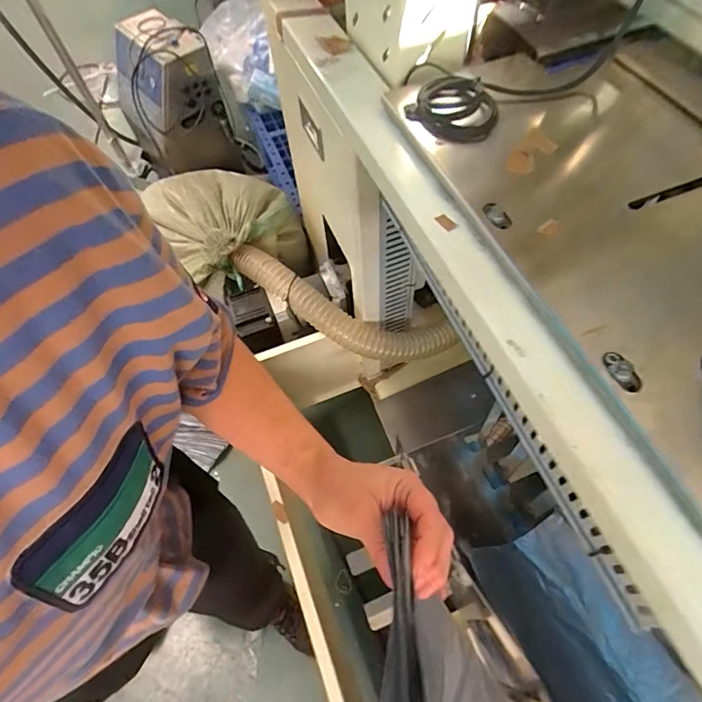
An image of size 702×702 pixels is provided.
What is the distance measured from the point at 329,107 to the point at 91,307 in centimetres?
51.3

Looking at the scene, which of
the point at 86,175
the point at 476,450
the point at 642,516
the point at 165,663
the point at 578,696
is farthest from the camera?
the point at 165,663

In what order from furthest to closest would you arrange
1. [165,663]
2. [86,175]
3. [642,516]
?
1. [165,663]
2. [642,516]
3. [86,175]

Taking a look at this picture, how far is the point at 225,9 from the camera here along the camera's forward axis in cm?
126.2

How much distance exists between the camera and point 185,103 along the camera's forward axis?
128.0 centimetres

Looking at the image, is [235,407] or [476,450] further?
[476,450]

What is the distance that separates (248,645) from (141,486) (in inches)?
39.28

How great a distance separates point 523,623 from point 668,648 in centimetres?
16.9

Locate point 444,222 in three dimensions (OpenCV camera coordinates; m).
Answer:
(0.099, -0.136, 0.473)

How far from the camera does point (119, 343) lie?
235mm

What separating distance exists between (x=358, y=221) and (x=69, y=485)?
23.49 inches

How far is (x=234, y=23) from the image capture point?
125.6 cm

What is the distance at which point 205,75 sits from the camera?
49.05 inches

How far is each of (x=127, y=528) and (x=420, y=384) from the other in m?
0.976

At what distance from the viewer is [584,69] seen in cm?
51.4

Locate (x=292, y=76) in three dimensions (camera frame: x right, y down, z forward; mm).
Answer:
(-96, -449, 731)

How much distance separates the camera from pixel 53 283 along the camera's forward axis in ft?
0.646

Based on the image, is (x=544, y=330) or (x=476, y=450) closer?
(x=544, y=330)

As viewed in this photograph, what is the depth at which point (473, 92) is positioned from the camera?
0.500 m

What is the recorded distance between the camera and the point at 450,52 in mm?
501

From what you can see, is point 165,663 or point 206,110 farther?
point 206,110

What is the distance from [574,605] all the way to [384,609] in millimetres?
276

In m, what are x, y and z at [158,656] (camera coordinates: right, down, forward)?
(-0.454, 0.721, 1.058)
